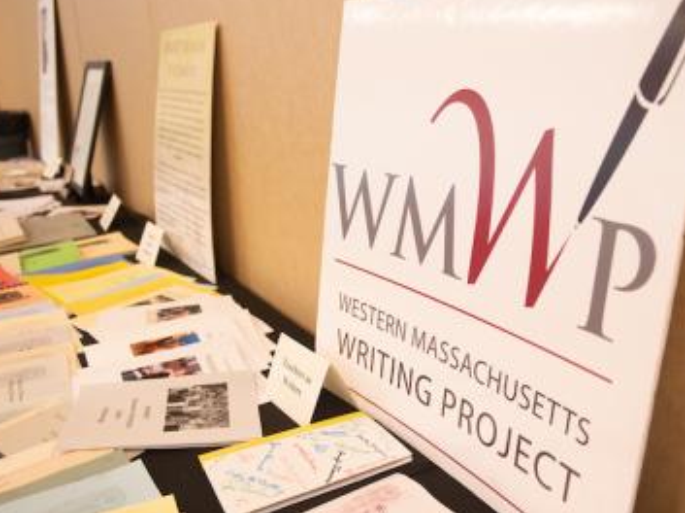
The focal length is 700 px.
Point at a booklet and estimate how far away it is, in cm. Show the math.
Pixel: (299, 465)
Opposite edges: (214, 486), (396, 440)
Apparent size = √((396 − 214)² + (486 − 440)²) = 188 px
Physical size ≈ 20.5 cm
Distance from the camera = focal length × physical size / apparent size = 700 × 20.5 / 188 = 76.3 cm
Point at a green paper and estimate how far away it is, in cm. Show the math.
Pixel: (49, 257)
Opposite edges: (20, 265), (78, 249)
Apparent size = √((78 − 20)² + (265 − 249)²) = 60 px
Physical size ≈ 12.1 cm
Distance from the camera = focal length × physical size / apparent size = 700 × 12.1 / 60 = 141.2 cm
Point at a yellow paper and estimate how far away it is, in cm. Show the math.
Pixel: (130, 294)
Opposite edges: (68, 309), (202, 286)
Apparent size = √((202 − 68)² + (309 − 286)²) = 136 px
Physical size ≈ 22.6 cm
Distance from the camera = focal length × physical size / apparent size = 700 × 22.6 / 136 = 116.3 cm
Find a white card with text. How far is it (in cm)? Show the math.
Pixel: (295, 379)
Opposite edges: (293, 341), (301, 424)
Apparent size = √((301 − 293)² + (424 − 341)²) = 83 px
Physical size ≈ 10.4 cm
Distance from the camera = focal length × physical size / apparent size = 700 × 10.4 / 83 = 87.7 cm
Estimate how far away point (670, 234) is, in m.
0.541
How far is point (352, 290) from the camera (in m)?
0.829
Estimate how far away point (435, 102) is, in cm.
70.9
